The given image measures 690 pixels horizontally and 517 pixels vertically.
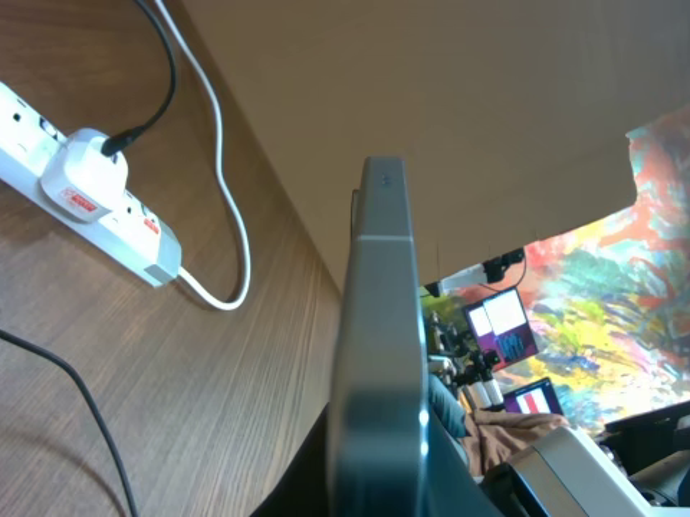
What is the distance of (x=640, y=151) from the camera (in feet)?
8.207

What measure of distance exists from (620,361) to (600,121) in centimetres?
264.3

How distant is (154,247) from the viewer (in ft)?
1.447

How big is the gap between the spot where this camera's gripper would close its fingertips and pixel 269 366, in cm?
54.0

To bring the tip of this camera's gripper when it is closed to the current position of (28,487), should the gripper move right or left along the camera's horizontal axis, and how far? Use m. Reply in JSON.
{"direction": "left", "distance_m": 0.193}

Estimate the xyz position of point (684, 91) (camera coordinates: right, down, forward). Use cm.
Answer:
(64.2, -31.7, 83.2)

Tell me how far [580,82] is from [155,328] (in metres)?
0.812

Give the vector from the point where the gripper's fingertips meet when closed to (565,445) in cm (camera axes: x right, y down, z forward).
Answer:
(6.3, 2.4, 4.4)

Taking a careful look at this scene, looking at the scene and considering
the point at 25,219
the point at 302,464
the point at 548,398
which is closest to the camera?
the point at 302,464

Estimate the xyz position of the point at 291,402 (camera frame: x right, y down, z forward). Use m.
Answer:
(-0.072, 0.195, 0.633)

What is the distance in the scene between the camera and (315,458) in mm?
67

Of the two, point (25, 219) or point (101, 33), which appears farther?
point (101, 33)

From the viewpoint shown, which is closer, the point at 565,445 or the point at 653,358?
the point at 565,445

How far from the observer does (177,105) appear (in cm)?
64.2

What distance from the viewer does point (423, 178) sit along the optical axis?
92.0cm

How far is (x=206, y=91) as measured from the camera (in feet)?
2.475

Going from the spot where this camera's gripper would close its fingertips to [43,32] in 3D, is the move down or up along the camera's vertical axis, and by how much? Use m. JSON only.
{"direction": "up", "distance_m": 0.244}

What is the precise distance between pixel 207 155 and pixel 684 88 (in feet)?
2.839

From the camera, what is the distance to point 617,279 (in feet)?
9.021

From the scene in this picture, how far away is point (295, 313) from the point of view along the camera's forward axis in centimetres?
76.2

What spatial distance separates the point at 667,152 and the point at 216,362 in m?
2.888

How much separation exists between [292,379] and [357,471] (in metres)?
0.628

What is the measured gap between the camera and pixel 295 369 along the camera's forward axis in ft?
2.248

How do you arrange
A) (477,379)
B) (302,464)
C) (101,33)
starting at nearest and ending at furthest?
(302,464), (101,33), (477,379)

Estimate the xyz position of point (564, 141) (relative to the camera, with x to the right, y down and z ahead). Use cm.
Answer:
(42.6, -22.7, 87.6)

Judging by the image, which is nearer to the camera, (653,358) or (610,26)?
(610,26)

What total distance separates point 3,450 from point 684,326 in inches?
139.48
